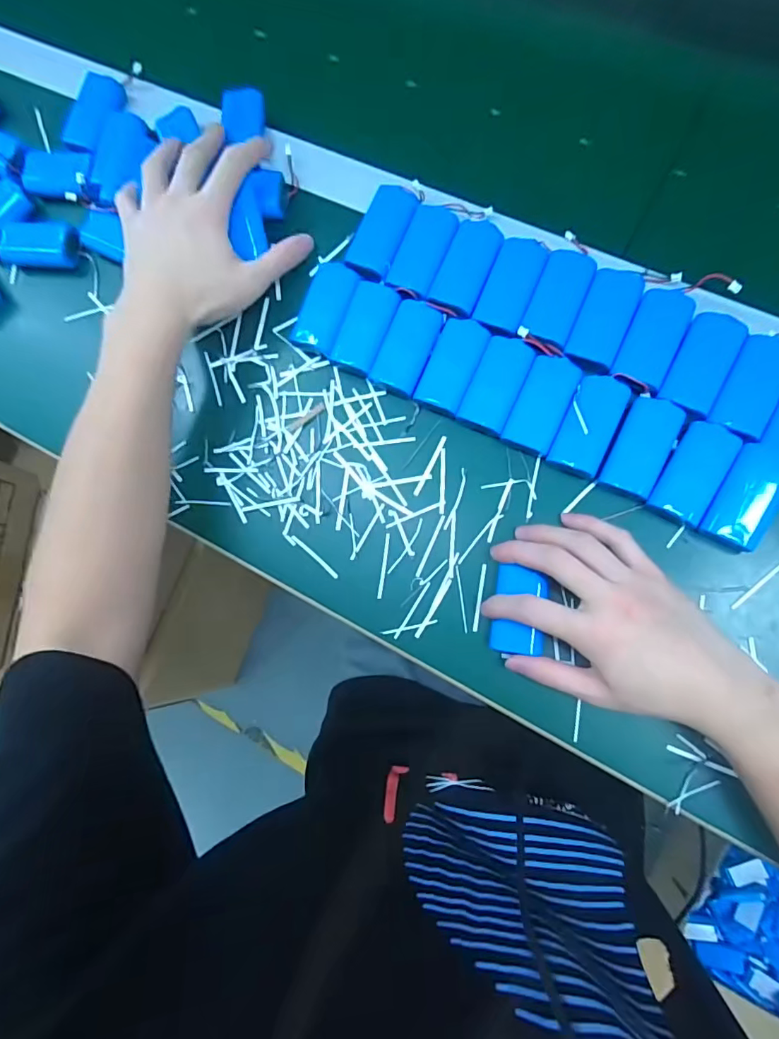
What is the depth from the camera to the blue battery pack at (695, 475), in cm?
35.3
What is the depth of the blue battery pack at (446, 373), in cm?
38.5
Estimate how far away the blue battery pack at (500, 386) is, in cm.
37.8
